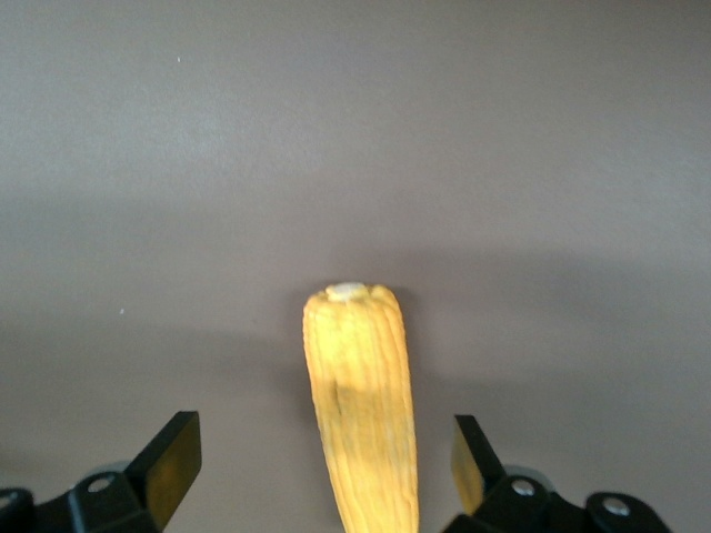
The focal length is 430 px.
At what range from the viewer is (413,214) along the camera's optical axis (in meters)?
0.234

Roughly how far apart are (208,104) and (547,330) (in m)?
0.224

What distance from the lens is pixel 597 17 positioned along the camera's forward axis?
214 mm

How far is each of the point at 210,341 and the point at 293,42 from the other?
0.173 metres

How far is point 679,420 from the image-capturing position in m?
0.242

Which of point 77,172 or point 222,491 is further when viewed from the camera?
point 222,491

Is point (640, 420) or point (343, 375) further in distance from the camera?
point (640, 420)

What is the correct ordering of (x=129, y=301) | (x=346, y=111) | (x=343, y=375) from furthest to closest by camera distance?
(x=129, y=301) > (x=346, y=111) > (x=343, y=375)

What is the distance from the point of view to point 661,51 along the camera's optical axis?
8.43 inches

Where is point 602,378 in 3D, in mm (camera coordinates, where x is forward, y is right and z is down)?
(241, 138, 62)

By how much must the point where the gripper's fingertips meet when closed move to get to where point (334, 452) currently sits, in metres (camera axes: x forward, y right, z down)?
(0.051, -0.001, 0.033)

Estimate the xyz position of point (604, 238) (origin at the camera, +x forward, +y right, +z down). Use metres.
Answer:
(0.230, 0.133, -0.016)

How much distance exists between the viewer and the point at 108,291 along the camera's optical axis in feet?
0.831

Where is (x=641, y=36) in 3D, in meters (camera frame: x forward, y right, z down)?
(0.214, 0.142, -0.117)

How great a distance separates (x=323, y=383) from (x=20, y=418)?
21.1 centimetres

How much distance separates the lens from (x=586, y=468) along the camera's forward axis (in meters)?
0.250

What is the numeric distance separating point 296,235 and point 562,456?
202 mm

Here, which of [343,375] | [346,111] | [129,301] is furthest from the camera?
[129,301]

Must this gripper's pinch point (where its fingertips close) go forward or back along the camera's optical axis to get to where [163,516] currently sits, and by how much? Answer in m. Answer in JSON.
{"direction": "back", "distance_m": 0.043}

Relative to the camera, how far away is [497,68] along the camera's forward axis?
0.722ft

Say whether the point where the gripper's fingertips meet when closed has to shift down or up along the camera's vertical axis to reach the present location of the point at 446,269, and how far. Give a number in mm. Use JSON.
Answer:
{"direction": "up", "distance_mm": 59}

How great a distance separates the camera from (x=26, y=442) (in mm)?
273

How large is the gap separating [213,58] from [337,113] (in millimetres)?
73

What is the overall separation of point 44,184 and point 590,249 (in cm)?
30.9

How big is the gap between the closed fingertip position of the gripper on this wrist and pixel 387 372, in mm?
51

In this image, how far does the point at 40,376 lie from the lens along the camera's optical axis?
26.5cm

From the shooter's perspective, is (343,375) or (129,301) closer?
(343,375)
